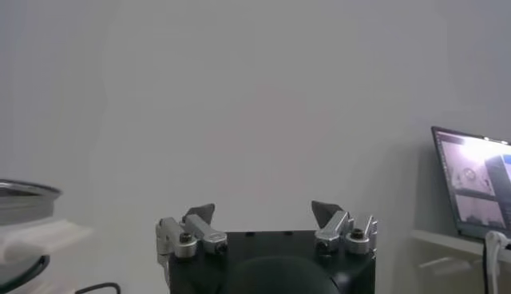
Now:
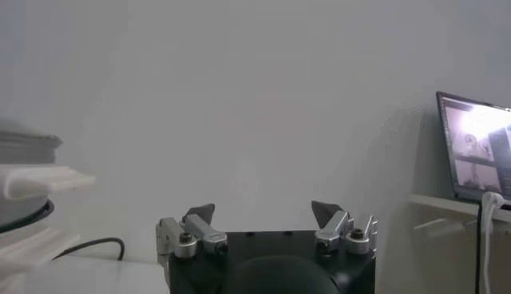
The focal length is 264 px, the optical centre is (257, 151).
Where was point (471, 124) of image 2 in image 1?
[469, 158]
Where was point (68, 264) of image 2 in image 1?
out of view
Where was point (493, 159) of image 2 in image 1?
[494, 193]
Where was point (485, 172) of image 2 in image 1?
[487, 206]
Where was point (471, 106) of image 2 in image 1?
[467, 140]
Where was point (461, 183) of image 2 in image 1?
[463, 219]
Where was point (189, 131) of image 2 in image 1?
[189, 171]
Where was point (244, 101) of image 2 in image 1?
[243, 141]
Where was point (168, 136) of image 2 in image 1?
[168, 176]
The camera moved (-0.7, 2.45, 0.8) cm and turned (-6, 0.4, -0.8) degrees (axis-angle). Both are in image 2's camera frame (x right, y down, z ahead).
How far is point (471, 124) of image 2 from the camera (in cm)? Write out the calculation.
In image 1: (469, 158)
Lens distortion: small
Corrected for the turn = (469, 158) rotated by (6, -0.4, 0.8) degrees = (467, 133)
Shift in y = 133 − 124 = 9 px, too small to triangulate
Depth by eye ≈ 69.1 cm
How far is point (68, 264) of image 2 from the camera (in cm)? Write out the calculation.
In image 1: out of view, so can't triangulate
Depth by eye ≈ 45.8 cm
